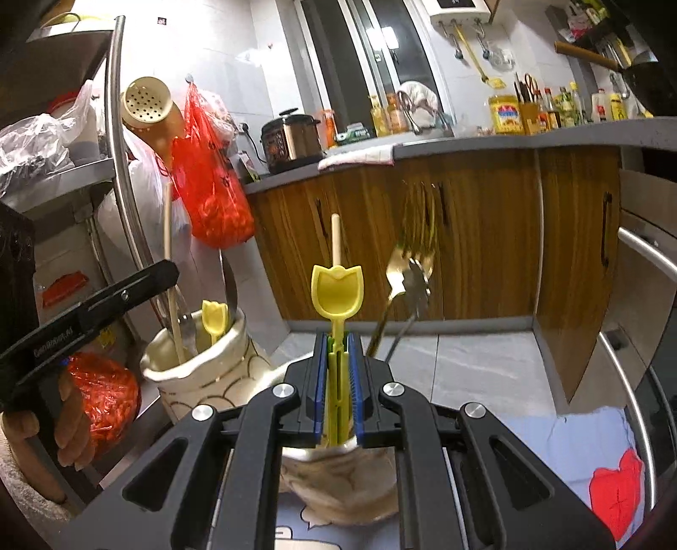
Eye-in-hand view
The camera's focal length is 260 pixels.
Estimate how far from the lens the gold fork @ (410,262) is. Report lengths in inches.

5.0

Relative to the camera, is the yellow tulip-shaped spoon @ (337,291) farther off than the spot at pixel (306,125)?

no

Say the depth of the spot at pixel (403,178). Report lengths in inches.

32.4

